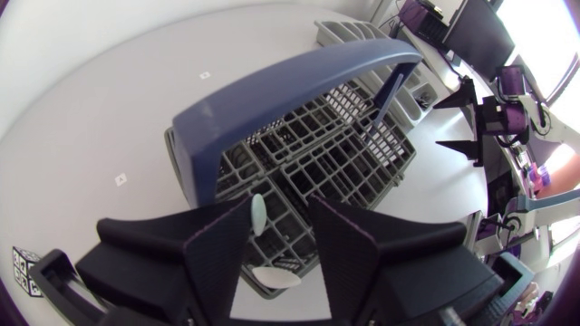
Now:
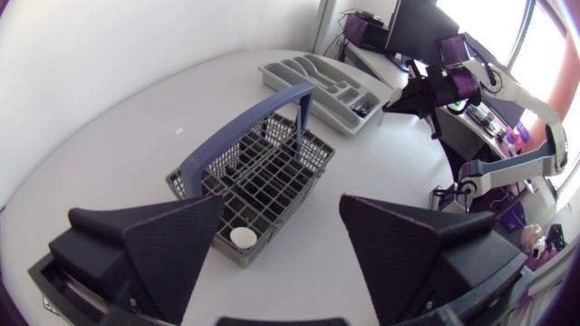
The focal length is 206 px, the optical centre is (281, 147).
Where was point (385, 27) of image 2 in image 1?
[445, 21]
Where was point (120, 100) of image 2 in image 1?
[140, 34]
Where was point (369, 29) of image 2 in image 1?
[428, 18]
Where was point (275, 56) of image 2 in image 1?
[332, 16]
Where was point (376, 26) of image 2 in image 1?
[436, 18]
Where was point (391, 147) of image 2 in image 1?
[443, 152]
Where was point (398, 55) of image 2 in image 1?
[450, 53]
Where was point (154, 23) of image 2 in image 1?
out of view
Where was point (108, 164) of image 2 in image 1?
[106, 105]
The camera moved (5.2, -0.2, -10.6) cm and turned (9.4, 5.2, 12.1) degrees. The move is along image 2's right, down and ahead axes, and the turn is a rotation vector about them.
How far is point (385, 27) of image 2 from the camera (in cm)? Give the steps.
In image 1: (445, 21)
Lens distortion: too large to triangulate
Estimated depth ~ 112.4 cm
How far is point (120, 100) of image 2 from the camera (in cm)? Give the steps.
In image 1: (140, 34)
Lens distortion: too large to triangulate
Estimated depth ~ 49.7 cm
